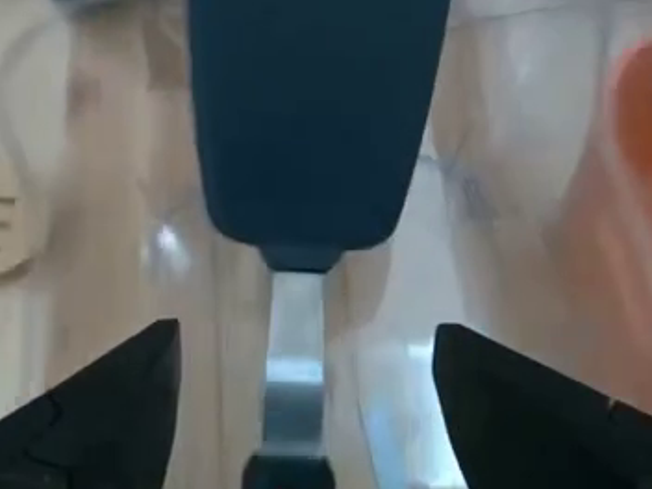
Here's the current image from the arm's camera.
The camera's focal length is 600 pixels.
In the real scene, the spot at pixel column 93, row 260 and the spot at pixel column 356, row 173 are separated by one hundred thirty-three millimetres, point to point.
The depth offset of the spot at pixel column 93, row 260 relative to the spot at pixel column 417, row 134 is sixty-eight millimetres.
The distance from the camera to the spot at pixel column 356, row 173 is one hundred eighty-seven millimetres.
The z-distance from the camera to the spot at pixel column 241, row 112 is one hundred eighty millimetres.
Checking the spot at pixel column 23, row 226 against the spot at pixel column 87, row 32, the one with less depth is the spot at pixel column 23, row 226.
In this image, the depth of the spot at pixel column 45, row 36 is roughly three hundred two millimetres.
